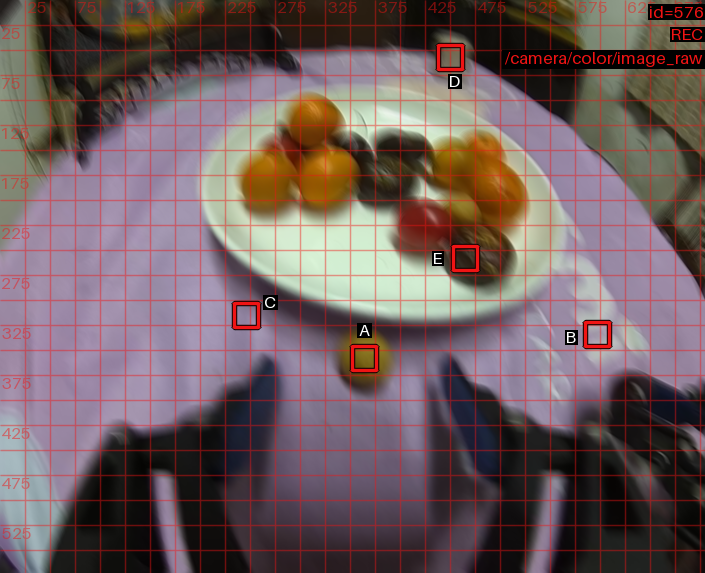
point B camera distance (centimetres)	14.7
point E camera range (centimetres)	14.6
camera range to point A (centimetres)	11.9
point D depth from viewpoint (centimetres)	36.2
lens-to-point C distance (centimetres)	14.7
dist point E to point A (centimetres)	7.5
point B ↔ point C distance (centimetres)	22.3
